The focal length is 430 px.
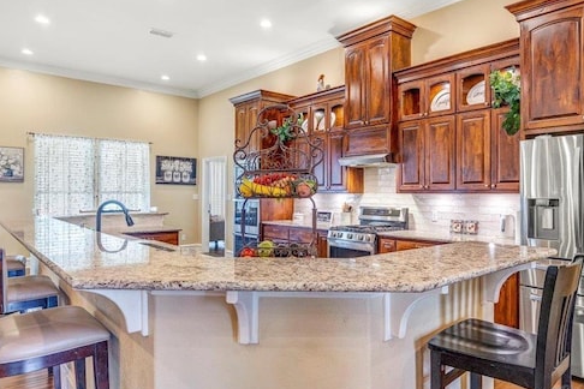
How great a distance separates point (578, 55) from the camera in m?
2.86

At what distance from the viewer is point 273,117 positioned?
20.8 ft

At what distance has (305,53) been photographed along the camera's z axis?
6.25m

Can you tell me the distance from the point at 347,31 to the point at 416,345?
14.5 ft

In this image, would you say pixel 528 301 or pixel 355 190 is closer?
pixel 528 301

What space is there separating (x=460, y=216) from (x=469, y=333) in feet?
9.22

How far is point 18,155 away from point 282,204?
4.32 m

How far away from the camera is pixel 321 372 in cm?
156

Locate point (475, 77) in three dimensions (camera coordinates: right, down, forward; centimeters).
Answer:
(174, -111, 397)

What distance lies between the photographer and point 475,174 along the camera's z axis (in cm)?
382

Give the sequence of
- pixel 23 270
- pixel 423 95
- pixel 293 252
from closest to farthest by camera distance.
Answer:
1. pixel 293 252
2. pixel 23 270
3. pixel 423 95

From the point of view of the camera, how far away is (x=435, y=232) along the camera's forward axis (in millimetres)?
4372

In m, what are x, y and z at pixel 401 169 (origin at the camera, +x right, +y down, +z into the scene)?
(1.18, -0.26, 4.51)

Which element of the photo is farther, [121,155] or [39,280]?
[121,155]

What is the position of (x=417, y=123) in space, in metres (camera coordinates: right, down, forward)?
(1.30, -0.74, 4.34)

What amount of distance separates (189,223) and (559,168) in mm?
7108

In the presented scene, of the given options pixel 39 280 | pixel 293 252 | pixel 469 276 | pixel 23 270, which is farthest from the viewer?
pixel 23 270

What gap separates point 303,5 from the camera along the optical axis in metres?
4.78

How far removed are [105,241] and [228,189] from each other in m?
5.38

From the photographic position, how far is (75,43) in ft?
20.4

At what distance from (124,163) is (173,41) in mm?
2901

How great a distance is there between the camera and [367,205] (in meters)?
5.29

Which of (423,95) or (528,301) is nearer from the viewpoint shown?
(528,301)
